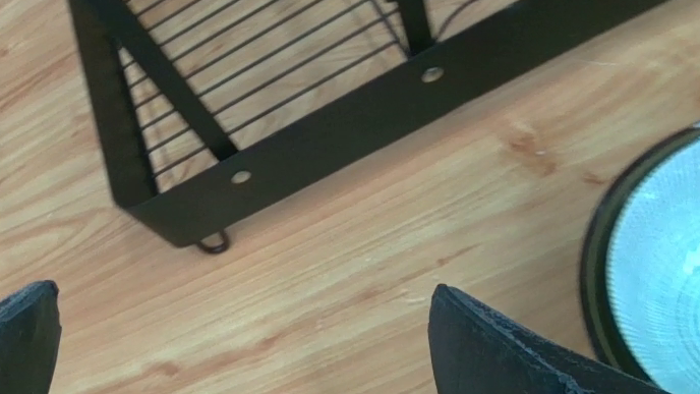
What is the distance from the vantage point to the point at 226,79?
15.68 inches

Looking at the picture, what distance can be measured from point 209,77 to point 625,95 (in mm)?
231

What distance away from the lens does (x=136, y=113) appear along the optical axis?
0.413 m

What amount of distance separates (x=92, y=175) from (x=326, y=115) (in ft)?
0.631

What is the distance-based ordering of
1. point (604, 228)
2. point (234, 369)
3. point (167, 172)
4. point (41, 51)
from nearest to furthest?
point (604, 228)
point (234, 369)
point (167, 172)
point (41, 51)

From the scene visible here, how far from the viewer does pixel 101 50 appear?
0.386 metres

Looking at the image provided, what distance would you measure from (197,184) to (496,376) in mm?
210

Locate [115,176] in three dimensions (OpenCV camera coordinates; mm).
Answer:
(-115, -10, 311)

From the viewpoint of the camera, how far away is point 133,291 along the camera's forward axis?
0.359 metres

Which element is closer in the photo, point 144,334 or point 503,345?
point 503,345

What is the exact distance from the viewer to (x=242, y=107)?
0.393 metres

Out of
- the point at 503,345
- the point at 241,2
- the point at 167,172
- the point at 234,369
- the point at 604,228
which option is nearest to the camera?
the point at 503,345

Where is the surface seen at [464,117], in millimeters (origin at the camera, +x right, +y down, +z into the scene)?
(56, -40, 352)

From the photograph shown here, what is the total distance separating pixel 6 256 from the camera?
0.395m

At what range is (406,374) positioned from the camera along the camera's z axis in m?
0.303

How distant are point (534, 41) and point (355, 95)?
3.31 inches

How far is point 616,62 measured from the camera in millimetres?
343

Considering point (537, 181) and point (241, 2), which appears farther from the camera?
point (241, 2)

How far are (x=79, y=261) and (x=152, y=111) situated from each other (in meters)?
0.105

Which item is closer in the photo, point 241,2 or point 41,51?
point 241,2

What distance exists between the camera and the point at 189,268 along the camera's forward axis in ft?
1.168

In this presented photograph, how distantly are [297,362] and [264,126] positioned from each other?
14.0 cm

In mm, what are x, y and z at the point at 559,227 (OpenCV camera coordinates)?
(92, 14, 315)
